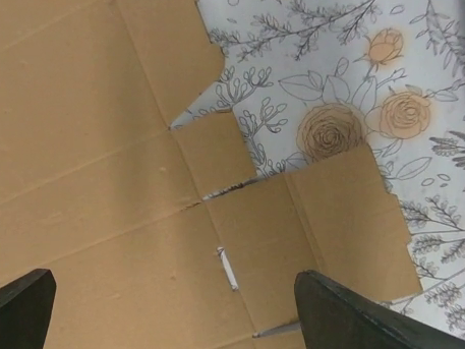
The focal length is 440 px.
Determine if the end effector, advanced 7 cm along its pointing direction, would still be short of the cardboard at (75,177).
yes
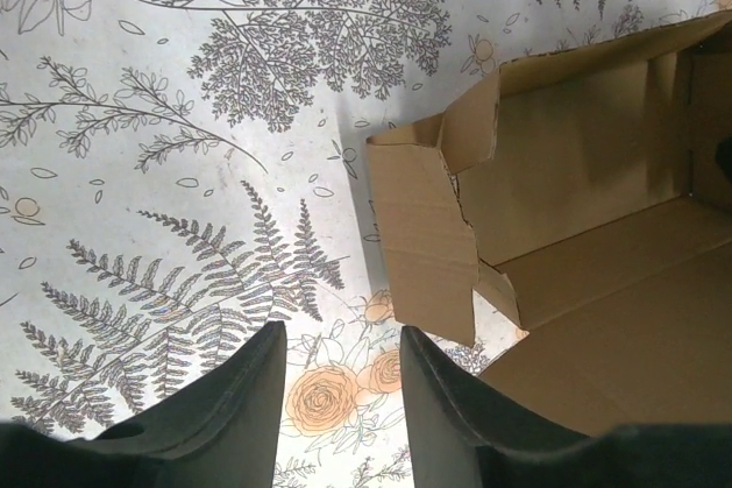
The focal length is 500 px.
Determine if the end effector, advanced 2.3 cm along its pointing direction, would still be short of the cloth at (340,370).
yes
